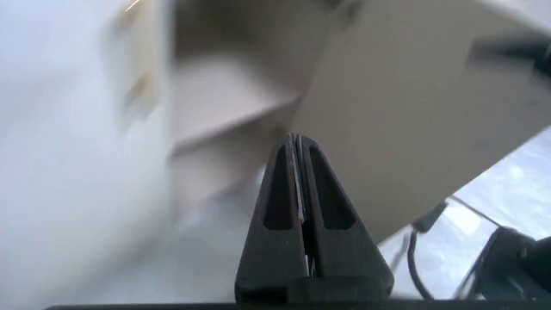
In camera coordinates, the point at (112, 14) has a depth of 0.26 m.
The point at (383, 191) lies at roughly 0.69 m from the camera.
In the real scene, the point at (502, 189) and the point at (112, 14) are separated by 1.61 m, point to point.
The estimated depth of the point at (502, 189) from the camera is 1.28 m.
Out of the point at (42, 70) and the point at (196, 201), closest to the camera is the point at (42, 70).
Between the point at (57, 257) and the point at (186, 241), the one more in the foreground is the point at (57, 257).
